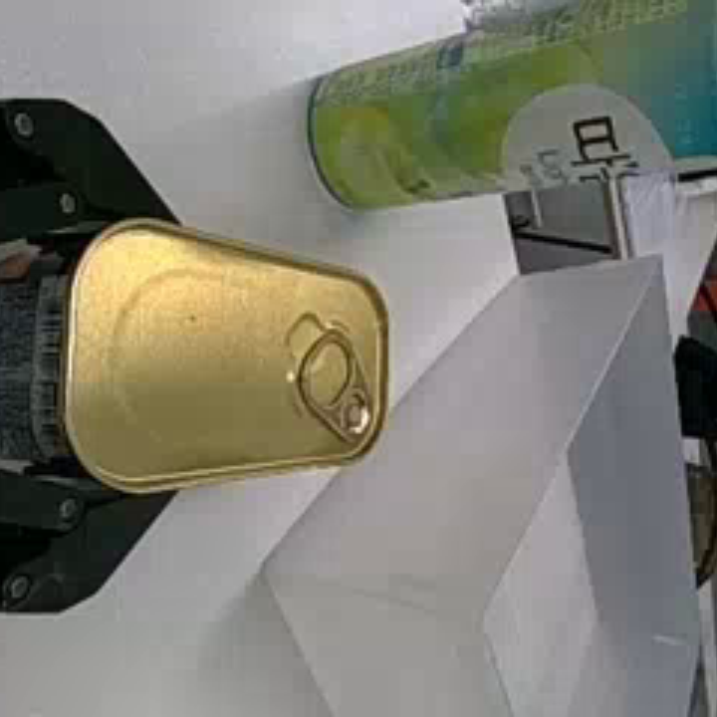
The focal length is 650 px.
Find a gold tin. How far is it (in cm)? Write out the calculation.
Position in the image: (225, 365)
Edges: (225, 240), (225, 479)
Apparent span = 479 − 240 = 239 px
True span ≈ 5.5 cm
Distance = focal length × true span ÷ apparent span = 650 × 5.5 ÷ 239 = 15.0 cm
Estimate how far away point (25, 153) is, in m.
0.113
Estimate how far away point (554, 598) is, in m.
0.459
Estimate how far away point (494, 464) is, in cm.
23.5
